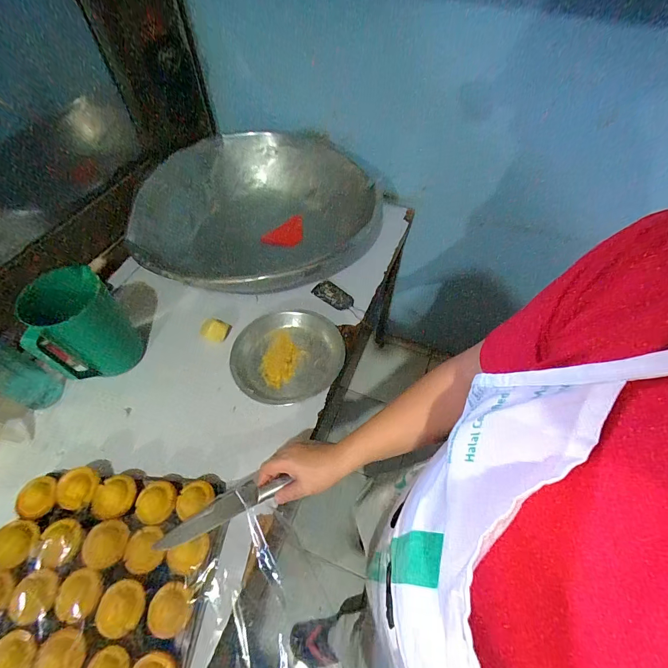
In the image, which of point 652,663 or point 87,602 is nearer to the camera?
point 652,663

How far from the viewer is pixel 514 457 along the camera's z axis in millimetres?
220

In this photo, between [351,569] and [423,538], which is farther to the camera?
[351,569]

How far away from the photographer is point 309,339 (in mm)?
776

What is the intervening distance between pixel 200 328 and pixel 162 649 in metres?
0.573

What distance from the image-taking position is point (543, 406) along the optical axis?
215 millimetres

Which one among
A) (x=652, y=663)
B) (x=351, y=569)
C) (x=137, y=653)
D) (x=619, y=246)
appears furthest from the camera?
(x=351, y=569)

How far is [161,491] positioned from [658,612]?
1.986ft

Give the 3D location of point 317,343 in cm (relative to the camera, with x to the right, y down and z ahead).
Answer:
(-3.6, 2.0, 77.4)

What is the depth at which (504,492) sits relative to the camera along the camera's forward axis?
0.213 m

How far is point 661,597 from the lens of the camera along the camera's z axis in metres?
0.150

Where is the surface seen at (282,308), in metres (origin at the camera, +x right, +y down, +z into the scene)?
(-0.116, -0.059, 0.788)

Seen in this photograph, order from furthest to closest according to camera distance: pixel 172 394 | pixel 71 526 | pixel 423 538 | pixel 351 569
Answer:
pixel 351 569 → pixel 172 394 → pixel 71 526 → pixel 423 538

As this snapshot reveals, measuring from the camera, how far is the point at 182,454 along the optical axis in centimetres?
64.9

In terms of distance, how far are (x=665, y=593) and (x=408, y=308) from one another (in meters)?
0.675

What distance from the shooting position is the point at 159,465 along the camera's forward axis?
2.097 feet

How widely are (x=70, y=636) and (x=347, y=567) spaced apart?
83.8 centimetres

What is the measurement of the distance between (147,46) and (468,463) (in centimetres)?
99.8

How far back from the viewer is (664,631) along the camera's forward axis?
14.5cm

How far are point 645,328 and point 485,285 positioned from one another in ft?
1.435

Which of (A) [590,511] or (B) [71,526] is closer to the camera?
(A) [590,511]

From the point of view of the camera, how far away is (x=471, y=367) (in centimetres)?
42.6

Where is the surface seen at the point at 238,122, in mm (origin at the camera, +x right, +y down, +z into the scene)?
(-259, -577, 943)
